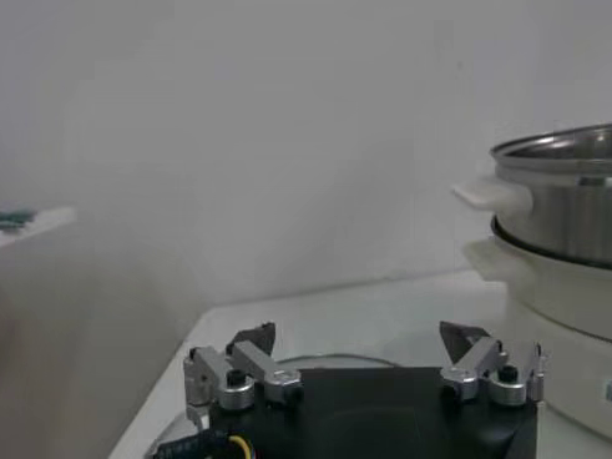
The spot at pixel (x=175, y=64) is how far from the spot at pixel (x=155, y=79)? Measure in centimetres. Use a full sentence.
As the crow flies, the spot at pixel (x=155, y=79) to the spot at pixel (x=175, y=64) is 3.7 cm.
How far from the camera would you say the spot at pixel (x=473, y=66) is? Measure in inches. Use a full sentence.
In this image, the depth of the spot at pixel (x=473, y=66) is roughly 23.0 in.
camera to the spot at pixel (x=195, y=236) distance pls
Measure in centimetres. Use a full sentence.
The spot at pixel (x=195, y=236) lies at roughly 66.9 cm from the camera.
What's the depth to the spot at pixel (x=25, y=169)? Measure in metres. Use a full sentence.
From the lens, the spot at pixel (x=25, y=169) is about 0.650 m away.
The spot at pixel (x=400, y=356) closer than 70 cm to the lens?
Yes.
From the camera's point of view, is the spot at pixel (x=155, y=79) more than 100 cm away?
No.
